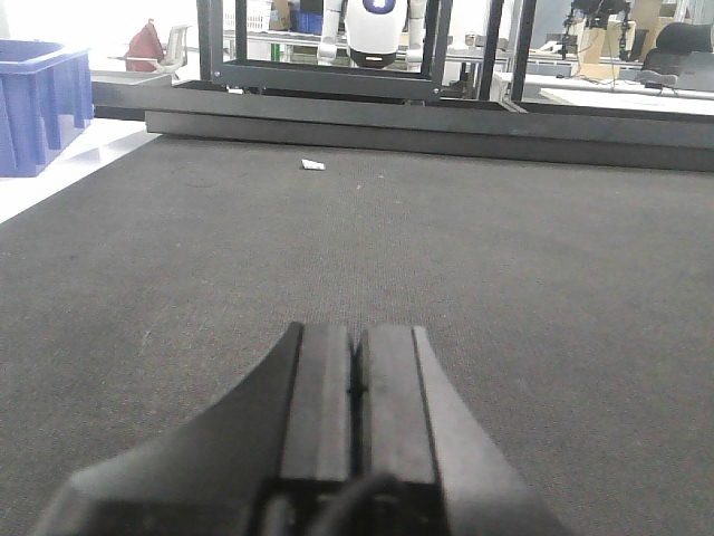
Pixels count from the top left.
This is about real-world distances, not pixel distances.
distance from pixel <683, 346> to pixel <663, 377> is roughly 5.7 cm
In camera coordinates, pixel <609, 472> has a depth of 29.0 cm.
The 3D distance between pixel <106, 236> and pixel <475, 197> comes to 45.3 cm.
